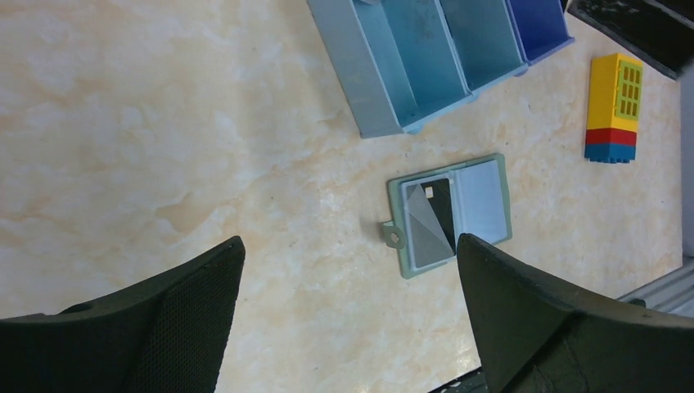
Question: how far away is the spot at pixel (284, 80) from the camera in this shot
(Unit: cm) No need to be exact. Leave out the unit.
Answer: 30

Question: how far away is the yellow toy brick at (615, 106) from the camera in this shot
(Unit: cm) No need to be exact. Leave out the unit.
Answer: 46

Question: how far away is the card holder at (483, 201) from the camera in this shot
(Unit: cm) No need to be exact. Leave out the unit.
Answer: 40

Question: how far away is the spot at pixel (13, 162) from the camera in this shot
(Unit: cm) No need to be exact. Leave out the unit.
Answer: 23

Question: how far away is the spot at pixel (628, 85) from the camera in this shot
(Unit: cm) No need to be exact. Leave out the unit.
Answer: 47

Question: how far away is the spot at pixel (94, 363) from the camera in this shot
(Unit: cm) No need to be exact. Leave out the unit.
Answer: 6

